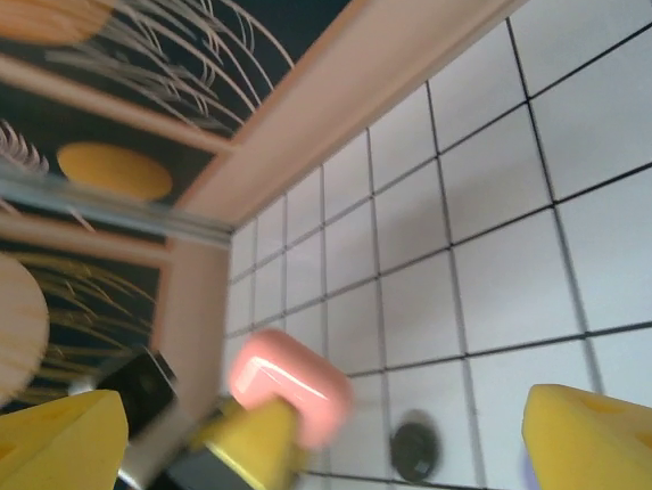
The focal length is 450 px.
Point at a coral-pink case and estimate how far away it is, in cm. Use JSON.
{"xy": [291, 386], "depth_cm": 20.6}
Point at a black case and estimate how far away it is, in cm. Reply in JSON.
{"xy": [413, 450], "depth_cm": 38.0}
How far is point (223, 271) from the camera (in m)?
0.914
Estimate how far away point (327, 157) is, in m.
0.639
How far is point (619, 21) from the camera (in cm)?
32.9
